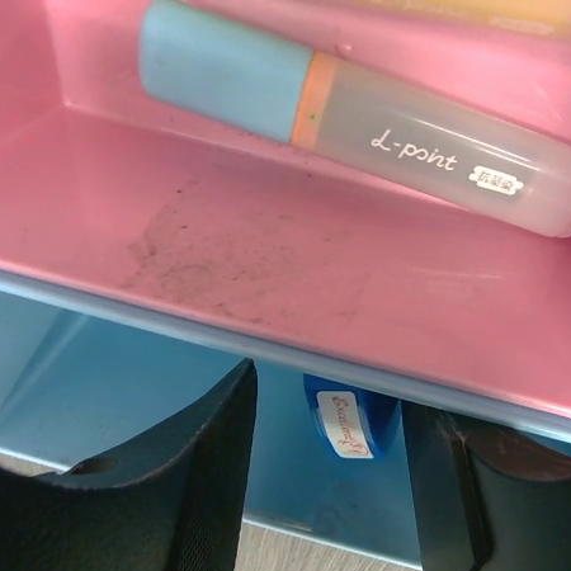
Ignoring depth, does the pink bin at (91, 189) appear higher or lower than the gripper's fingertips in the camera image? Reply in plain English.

The pink bin at (91, 189) is higher in the camera image.

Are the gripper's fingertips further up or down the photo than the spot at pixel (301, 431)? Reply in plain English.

In the photo, the gripper's fingertips appear further up.

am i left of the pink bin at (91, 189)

No

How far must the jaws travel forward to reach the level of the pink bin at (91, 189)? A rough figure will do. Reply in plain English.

In the pointing direction, the distance still to close between the jaws and the pink bin at (91, 189) is 0.02 m.

